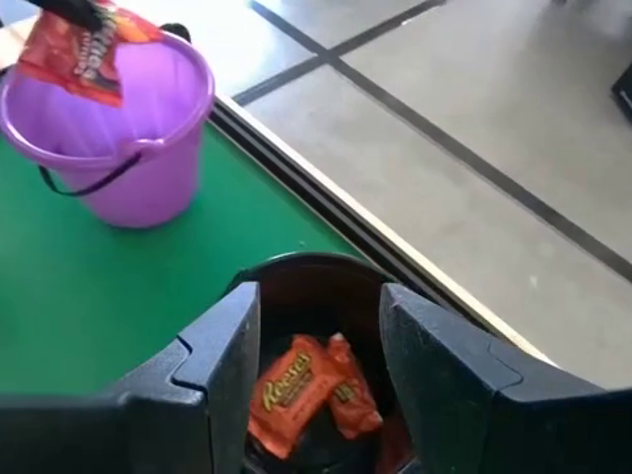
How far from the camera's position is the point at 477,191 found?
160.1 cm

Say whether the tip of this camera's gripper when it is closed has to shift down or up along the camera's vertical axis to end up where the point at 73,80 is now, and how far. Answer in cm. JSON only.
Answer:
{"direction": "up", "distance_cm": 12.8}

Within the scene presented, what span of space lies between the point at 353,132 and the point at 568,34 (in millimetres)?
1400

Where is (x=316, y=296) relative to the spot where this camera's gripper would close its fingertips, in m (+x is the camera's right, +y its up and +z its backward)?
(-0.004, -0.028, -0.220)

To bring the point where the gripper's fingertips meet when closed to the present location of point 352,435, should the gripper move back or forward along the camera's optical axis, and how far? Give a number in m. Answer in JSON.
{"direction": "forward", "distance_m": 0.223}

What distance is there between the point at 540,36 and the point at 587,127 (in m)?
0.642

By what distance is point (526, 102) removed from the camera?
6.275ft

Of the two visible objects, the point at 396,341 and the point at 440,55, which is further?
the point at 440,55

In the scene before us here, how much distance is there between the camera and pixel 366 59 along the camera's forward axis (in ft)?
6.416

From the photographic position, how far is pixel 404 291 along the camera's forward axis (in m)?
0.099

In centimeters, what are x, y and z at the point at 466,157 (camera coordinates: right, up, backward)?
(58.0, 30.8, -168.9)

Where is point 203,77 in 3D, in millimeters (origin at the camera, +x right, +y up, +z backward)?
(-95, 135, -355)

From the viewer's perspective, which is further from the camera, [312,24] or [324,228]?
[312,24]

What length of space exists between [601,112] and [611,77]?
0.294 m

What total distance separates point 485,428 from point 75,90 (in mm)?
333

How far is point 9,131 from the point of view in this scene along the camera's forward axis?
0.296 meters

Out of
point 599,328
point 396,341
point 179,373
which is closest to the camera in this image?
point 179,373

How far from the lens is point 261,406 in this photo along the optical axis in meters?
0.307

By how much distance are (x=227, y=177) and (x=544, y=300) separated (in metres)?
1.254

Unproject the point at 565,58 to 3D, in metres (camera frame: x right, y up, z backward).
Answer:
(1.200, 0.861, -2.118)

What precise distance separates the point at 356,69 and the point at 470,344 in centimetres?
199.7

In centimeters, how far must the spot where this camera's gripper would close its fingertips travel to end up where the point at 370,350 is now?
25.3

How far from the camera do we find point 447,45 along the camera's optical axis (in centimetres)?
208.3

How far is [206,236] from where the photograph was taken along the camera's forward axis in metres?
0.424

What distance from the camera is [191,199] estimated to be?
1.401ft

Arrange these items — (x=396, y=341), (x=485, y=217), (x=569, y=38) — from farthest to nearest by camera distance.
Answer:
(x=569, y=38)
(x=485, y=217)
(x=396, y=341)

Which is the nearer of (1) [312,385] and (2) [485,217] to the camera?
(1) [312,385]
